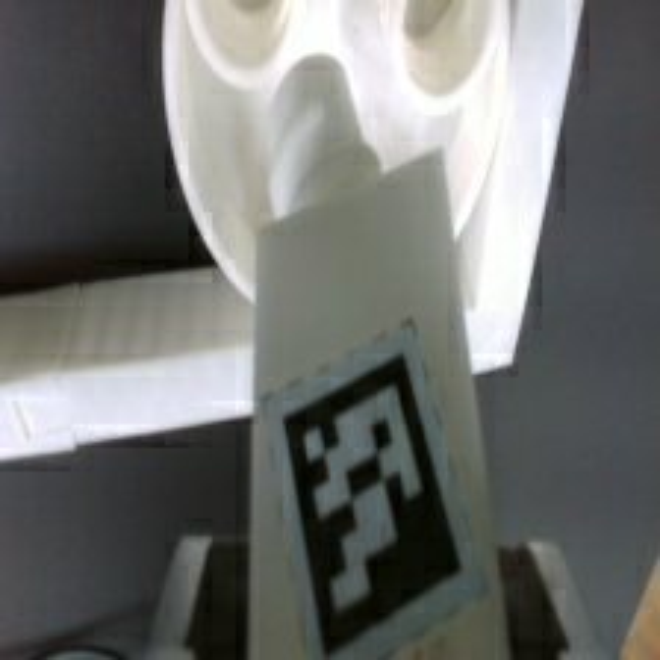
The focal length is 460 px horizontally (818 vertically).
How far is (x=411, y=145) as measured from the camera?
6.86 inches

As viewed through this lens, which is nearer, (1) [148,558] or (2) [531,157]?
(2) [531,157]

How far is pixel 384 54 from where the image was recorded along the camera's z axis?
16.1 cm

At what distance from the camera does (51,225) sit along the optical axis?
0.573ft

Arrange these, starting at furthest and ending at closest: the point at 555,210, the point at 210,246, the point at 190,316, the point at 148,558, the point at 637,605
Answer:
the point at 637,605 → the point at 148,558 → the point at 555,210 → the point at 190,316 → the point at 210,246

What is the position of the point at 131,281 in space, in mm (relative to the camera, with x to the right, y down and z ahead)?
(-80, -10, 184)

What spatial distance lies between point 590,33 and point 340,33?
0.314 feet

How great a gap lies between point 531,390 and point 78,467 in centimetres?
22.7

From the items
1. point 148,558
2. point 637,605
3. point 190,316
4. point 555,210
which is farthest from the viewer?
point 637,605

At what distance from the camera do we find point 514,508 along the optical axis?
28.1cm

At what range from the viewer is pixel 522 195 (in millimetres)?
160

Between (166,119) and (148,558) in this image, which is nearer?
(166,119)

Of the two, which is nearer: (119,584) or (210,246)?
(210,246)

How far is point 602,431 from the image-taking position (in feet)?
0.869

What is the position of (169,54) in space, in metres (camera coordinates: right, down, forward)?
(-0.046, -0.043, 0.131)

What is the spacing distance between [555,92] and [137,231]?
15.1 centimetres

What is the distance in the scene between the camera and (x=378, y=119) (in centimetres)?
16.9

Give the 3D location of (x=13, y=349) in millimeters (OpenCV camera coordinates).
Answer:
(-115, 5, 167)

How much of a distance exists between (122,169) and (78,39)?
0.028 m

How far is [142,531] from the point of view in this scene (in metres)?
0.245

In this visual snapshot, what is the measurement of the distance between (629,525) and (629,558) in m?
0.026

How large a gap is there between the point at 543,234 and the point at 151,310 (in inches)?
6.52

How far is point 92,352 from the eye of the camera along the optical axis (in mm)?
166
